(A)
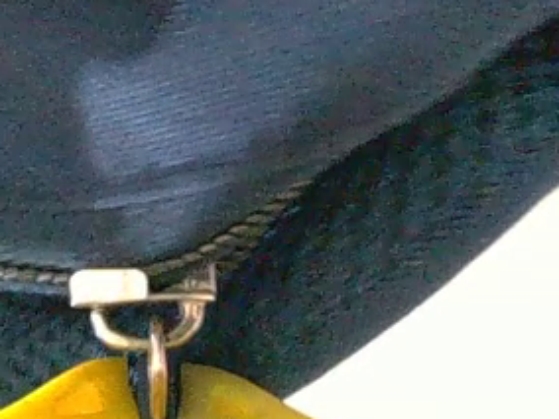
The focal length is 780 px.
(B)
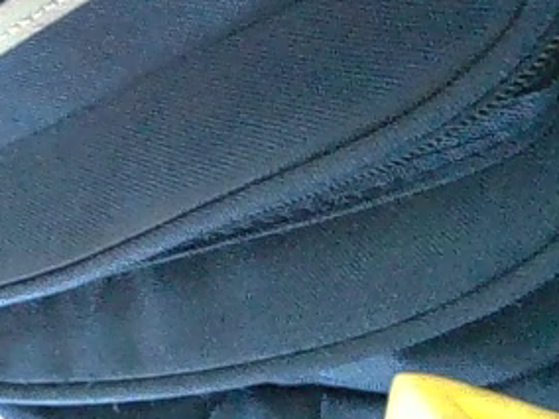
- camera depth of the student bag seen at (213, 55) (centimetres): 14.6
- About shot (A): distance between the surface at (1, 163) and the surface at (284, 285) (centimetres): 3.9
